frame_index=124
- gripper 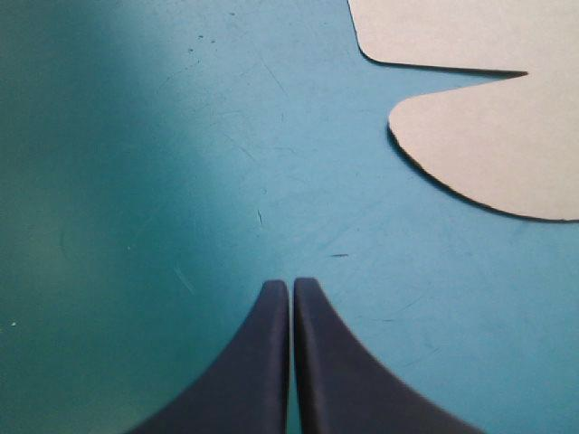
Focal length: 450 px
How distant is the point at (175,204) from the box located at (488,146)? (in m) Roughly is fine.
0.19 metres
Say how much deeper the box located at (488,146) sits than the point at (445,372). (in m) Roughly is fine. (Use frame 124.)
0.05 metres
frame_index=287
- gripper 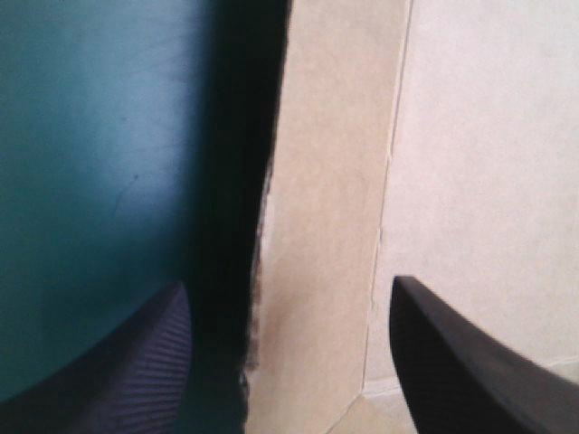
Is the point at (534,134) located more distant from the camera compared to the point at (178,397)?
Yes
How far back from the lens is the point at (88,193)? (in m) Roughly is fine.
0.16 metres
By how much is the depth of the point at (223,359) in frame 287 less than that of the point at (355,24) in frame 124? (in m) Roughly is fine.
0.13 metres
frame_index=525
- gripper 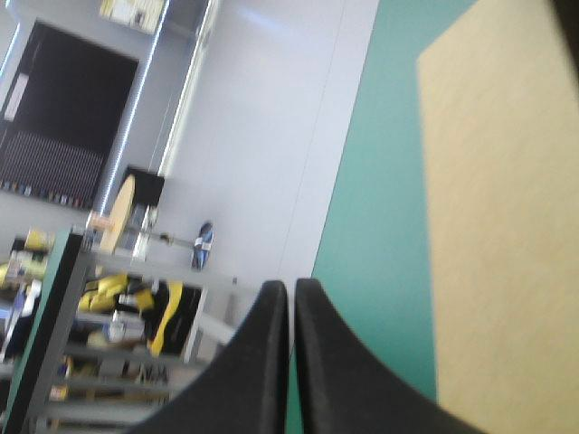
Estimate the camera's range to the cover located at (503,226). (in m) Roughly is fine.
0.33 metres
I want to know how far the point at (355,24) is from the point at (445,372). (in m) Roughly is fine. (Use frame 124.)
0.23 metres
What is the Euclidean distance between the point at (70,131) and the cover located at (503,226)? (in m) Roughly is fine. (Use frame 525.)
5.05 metres
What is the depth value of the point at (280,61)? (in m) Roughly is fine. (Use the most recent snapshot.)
2.88 metres
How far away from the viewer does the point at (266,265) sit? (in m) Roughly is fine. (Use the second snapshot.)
0.13 metres
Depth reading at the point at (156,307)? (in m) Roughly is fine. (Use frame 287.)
0.10 metres
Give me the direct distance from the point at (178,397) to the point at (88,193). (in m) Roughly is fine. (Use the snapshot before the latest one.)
0.08 metres
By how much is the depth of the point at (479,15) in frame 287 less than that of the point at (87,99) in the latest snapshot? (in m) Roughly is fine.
4.58 metres
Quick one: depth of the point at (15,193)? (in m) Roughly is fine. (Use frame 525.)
4.45 metres
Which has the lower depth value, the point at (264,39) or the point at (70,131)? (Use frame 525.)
The point at (264,39)
